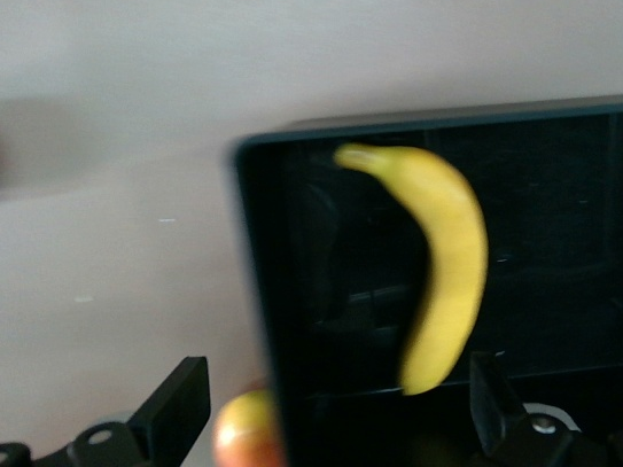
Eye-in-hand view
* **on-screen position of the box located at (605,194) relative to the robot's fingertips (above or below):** Above.
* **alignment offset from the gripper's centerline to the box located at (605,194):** Right 178 mm; up 50 mm.
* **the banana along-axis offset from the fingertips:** 111 mm.
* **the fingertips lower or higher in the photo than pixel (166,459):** Higher.
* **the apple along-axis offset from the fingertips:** 139 mm.
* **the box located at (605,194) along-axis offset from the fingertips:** 157 mm.
